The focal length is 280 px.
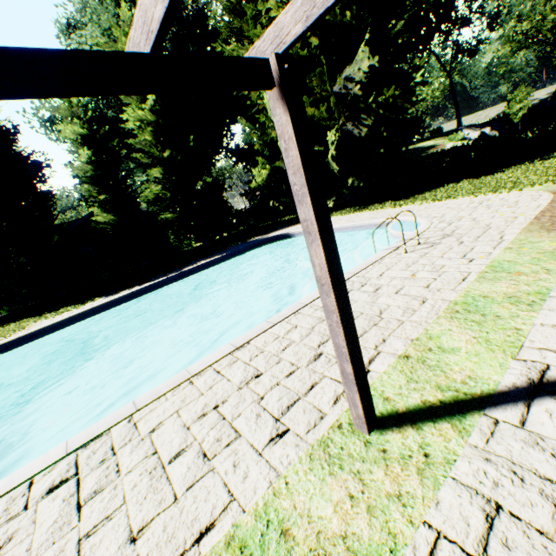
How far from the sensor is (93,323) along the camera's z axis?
39.3 feet

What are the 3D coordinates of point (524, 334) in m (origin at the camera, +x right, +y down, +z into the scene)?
(2.81, 0.64, 3.17)

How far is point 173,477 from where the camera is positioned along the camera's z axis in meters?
2.69

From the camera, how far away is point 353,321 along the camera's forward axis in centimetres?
229

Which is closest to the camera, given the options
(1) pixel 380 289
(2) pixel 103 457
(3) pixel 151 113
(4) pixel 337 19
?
(2) pixel 103 457

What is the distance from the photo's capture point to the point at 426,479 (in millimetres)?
2057

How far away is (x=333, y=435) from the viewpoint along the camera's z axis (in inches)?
104

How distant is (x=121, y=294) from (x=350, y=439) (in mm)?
12793

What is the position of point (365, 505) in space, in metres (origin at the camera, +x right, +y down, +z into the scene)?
(0.63, 1.64, 2.01)

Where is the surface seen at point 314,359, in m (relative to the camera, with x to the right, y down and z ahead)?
(0.51, 1.12, 3.85)

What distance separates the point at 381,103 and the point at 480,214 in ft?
31.1

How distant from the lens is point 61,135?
17.5 meters

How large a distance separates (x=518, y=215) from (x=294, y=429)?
8.24 metres

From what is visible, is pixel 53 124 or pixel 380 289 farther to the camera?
pixel 53 124

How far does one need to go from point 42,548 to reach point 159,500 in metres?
1.02

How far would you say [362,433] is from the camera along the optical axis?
2.57 meters

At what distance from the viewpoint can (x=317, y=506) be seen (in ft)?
6.88

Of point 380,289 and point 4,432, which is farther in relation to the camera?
point 4,432

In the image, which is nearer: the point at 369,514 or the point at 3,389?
the point at 369,514

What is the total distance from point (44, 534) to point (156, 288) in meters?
11.7

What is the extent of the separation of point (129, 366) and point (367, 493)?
38.2 feet

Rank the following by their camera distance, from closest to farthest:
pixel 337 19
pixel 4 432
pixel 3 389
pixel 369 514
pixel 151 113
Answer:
pixel 369 514 < pixel 4 432 < pixel 3 389 < pixel 337 19 < pixel 151 113

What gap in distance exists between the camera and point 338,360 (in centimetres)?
242
